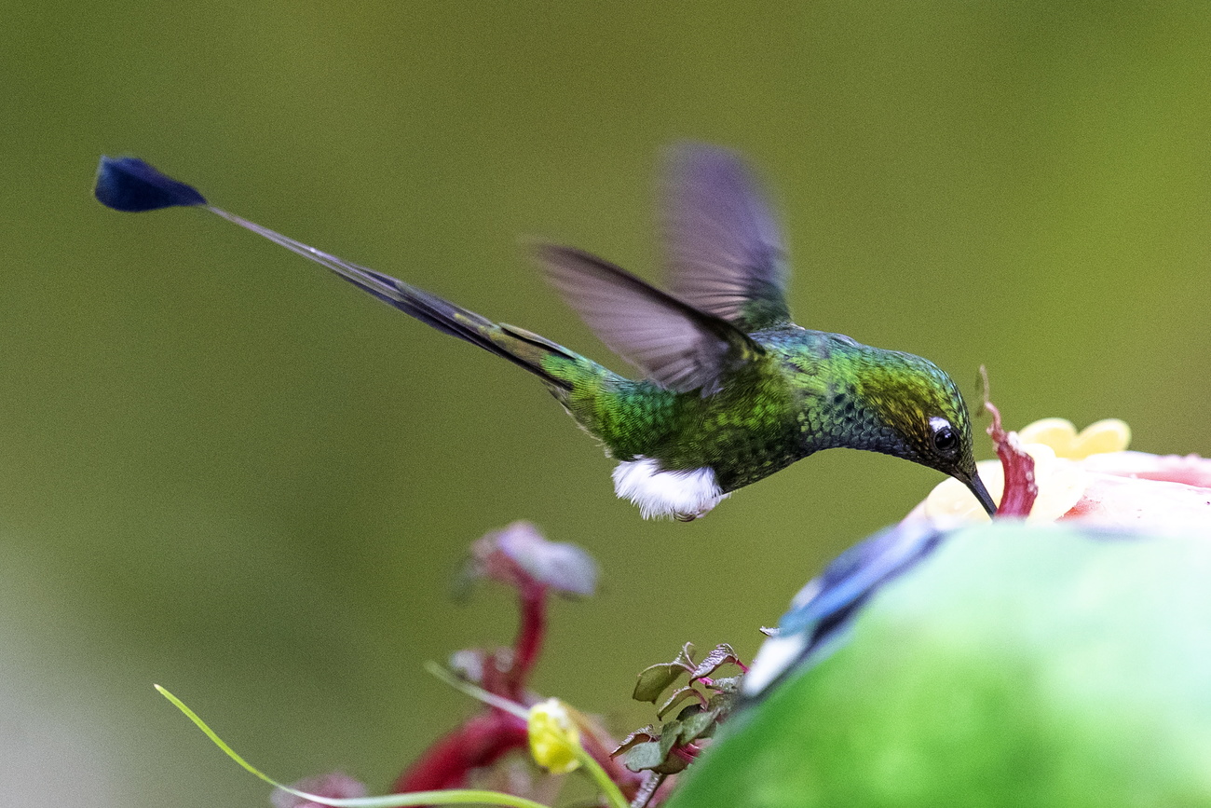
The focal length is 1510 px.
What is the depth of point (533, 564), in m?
0.202
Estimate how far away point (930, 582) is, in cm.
10.5
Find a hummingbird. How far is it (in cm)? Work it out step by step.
Pixel: (682, 344)
Opposite edges: (101, 174), (967, 435)
Span in the image = √((967 − 101)² + (435 − 174)²) = 904 px
Physical span ≈ 11.4 cm
Distance from the camera = focal length × physical span ÷ span in the image = 1510 × 11.4 ÷ 904 = 19.0 cm
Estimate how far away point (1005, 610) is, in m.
0.103
